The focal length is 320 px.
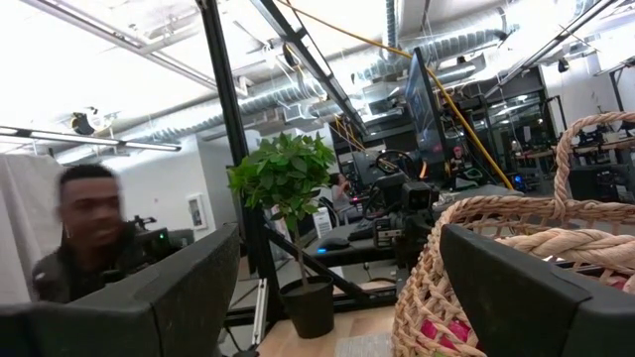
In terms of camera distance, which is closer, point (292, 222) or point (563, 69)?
point (292, 222)

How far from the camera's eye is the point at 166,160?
17.723 ft

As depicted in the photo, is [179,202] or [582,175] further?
[179,202]

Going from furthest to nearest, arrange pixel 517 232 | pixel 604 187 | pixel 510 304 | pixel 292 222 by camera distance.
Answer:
pixel 604 187, pixel 292 222, pixel 517 232, pixel 510 304

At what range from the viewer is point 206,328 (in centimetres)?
8.0

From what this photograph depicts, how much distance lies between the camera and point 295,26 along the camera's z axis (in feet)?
7.489

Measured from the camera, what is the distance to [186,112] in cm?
514.5

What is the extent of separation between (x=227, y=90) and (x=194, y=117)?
15.650ft

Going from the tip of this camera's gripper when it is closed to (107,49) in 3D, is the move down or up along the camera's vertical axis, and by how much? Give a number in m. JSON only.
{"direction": "up", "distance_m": 1.466}

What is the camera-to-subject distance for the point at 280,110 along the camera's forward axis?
17.899ft

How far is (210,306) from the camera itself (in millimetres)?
82

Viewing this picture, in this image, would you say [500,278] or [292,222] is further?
[292,222]

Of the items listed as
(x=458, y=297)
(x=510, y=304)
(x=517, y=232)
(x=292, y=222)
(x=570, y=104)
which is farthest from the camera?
(x=570, y=104)

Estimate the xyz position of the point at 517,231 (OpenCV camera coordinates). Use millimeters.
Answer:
(276, 70, 436)

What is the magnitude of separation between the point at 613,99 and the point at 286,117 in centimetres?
514.3

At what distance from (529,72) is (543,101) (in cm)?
53.8

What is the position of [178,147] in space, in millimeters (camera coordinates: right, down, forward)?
(-2320, -558, 5445)

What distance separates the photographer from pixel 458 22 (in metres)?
4.562

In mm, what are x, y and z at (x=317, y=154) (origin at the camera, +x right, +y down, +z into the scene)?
(6, -52, 650)

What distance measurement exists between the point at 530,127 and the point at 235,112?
600.4cm

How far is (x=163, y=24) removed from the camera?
3.374m

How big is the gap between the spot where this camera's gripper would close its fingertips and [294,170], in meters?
0.522

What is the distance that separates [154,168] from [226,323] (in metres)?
5.193

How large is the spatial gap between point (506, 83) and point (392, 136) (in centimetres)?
220.9

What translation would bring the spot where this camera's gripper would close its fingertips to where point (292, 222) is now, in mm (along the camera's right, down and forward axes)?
(-58, 71, 567)

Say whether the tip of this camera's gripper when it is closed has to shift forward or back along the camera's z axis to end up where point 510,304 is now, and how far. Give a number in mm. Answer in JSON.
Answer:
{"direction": "back", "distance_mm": 33}

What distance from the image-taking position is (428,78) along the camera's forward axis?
104.2 cm
